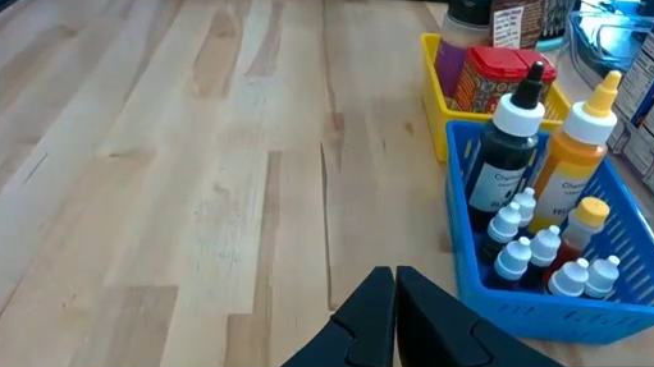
Query: Is the orange bottle located at (570, 163) under 24 mm wide?
Result: no
Query: Looking through the camera, how would the dark bottle located at (504, 170) have to move, left/right, up/down and forward/back, to end up at the orange bottle located at (570, 163)?
Result: right: 40 mm, up: 5 mm, back: 3 mm
